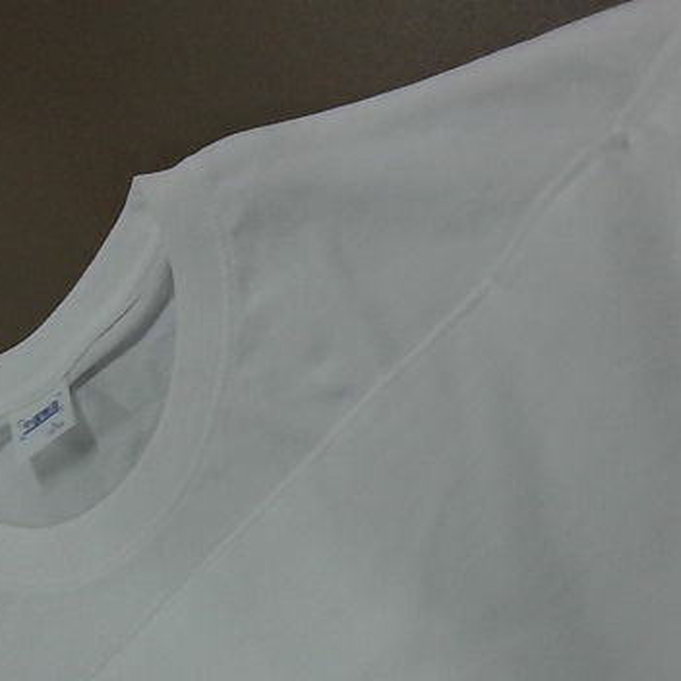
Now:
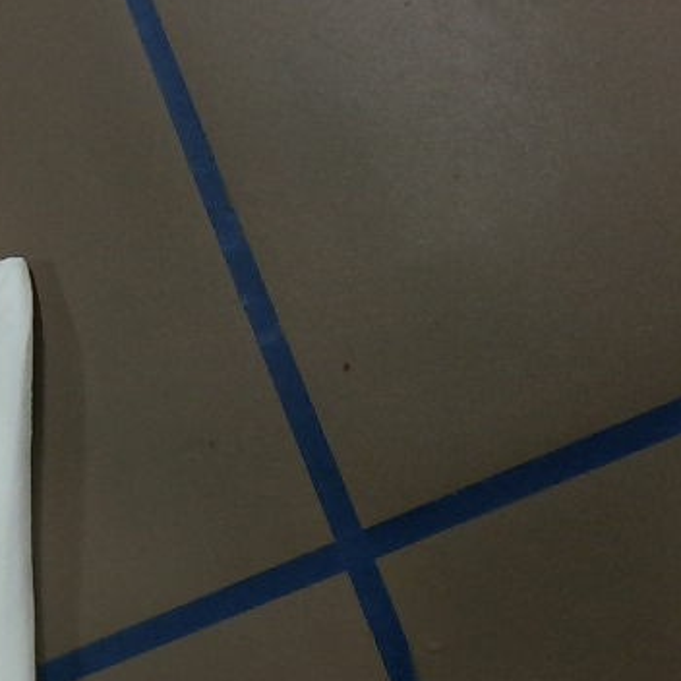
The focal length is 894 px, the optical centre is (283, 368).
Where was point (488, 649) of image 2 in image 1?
out of view
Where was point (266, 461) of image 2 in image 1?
out of view
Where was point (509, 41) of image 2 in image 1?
out of view
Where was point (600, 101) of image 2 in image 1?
out of view
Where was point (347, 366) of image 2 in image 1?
out of view
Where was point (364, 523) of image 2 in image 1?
out of view
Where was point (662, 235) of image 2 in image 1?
out of view
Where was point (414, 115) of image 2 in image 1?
out of view
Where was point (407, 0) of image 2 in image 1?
out of view
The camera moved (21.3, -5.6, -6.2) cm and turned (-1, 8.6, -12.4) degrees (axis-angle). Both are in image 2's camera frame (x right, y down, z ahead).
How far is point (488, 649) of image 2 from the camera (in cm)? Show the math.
Same point in image 1: out of view, so can't triangulate
Depth by eye ≈ 27.9 cm
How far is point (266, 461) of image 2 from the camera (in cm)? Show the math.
Same point in image 1: out of view, so can't triangulate
Depth by eye ≈ 30.8 cm
